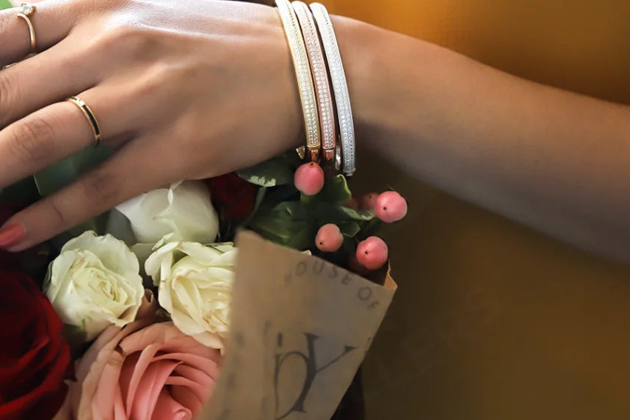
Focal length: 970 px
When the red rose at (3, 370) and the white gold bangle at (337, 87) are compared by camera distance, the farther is the white gold bangle.
